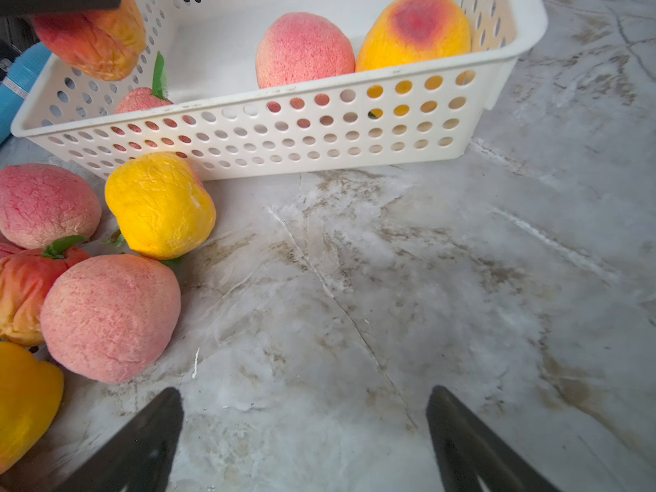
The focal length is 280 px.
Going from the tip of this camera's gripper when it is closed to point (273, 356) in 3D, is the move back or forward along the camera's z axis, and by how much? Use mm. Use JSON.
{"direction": "forward", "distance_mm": 82}

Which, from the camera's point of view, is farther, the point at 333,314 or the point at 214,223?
the point at 214,223

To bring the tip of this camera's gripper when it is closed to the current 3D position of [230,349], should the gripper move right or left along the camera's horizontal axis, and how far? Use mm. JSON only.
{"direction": "left", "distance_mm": 59}

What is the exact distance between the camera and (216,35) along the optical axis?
313 mm

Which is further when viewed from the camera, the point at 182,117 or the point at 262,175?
the point at 262,175

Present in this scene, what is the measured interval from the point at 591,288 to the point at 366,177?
143 mm

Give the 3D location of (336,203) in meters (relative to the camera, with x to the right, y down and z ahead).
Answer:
(0.005, -0.030, 0.210)

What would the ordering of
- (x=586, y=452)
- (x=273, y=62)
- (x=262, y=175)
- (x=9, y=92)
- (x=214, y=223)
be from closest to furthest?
1. (x=586, y=452)
2. (x=273, y=62)
3. (x=214, y=223)
4. (x=262, y=175)
5. (x=9, y=92)

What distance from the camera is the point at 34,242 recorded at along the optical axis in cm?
19.8

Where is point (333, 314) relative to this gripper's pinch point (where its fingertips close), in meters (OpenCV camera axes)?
(0.011, -0.009, 0.086)

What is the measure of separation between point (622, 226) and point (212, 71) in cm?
35.9

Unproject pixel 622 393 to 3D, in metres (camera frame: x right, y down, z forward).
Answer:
(0.141, 0.066, 0.146)

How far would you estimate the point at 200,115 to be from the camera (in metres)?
0.163

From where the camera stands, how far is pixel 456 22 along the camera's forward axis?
170mm

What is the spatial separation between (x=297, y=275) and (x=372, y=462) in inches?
4.28

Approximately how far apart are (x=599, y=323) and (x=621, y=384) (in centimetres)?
2.7

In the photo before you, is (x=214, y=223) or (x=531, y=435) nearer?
(x=531, y=435)

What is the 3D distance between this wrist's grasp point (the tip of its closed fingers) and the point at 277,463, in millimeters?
92

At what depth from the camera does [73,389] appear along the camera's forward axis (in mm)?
192

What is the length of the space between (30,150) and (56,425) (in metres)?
0.314

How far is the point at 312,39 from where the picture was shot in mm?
180

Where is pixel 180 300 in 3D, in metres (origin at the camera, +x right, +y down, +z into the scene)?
(-0.104, 0.036, 0.186)

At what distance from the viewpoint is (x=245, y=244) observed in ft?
0.690

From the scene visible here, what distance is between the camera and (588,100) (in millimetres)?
206

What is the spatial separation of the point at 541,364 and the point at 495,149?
0.429 feet

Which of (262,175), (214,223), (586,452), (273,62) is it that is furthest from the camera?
(262,175)

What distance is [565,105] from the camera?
0.207m
